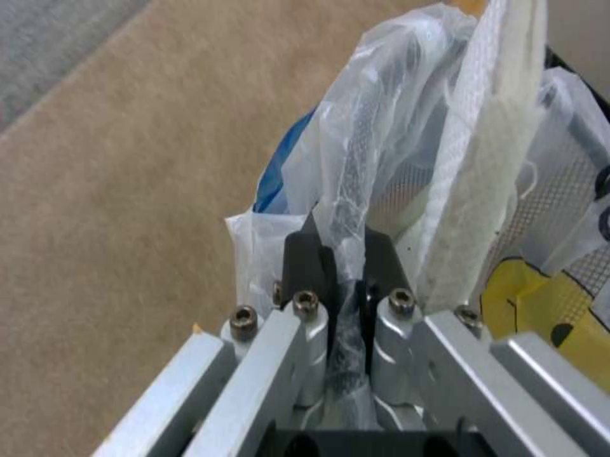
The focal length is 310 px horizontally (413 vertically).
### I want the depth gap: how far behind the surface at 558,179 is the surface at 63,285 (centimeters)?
21.7 cm.

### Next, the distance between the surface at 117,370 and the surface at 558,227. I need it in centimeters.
45.8 cm.

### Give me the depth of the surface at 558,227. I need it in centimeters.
19.0 cm.

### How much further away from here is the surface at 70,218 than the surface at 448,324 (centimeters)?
34.8 cm.

